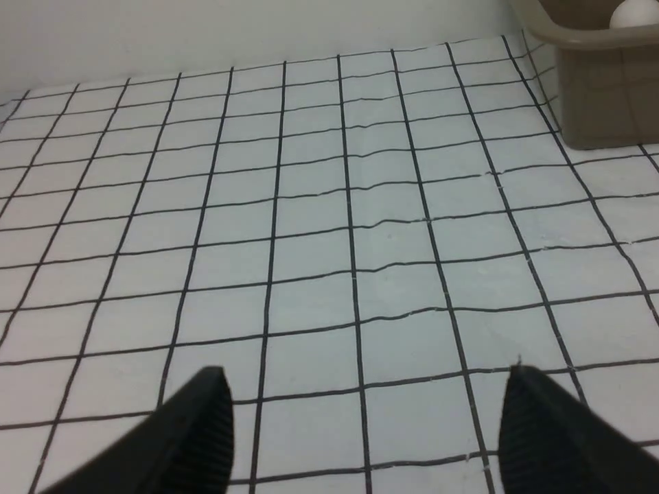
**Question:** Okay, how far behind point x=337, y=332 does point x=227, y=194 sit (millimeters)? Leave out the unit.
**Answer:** 104

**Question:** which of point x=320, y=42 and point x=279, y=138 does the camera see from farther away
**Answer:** point x=320, y=42

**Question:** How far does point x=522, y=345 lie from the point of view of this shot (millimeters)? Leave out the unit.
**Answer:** 288

